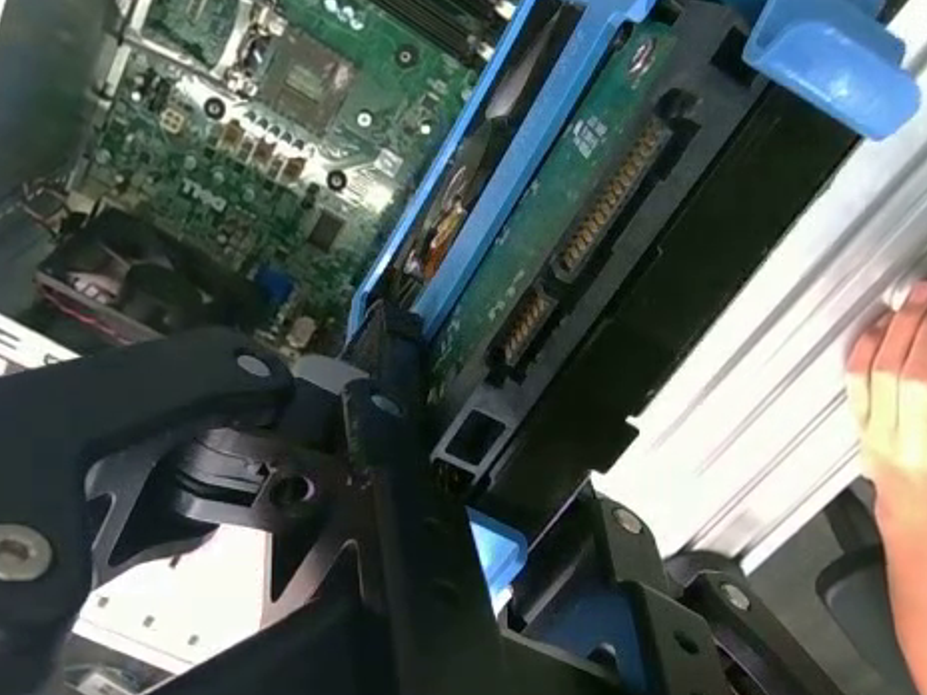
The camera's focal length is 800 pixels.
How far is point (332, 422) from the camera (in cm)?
12.0
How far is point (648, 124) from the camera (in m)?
0.101
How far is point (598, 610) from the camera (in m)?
0.107
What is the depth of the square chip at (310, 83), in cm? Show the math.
True size ≈ 4.1 cm
Opposite edges: (271, 62), (343, 101)
Size in the image = sqrt((343 - 271)^2 + (101 - 62)^2) = 82 px
Distance = focal length * true size / size in the image = 800 * 4.1 / 82 = 40.0 cm
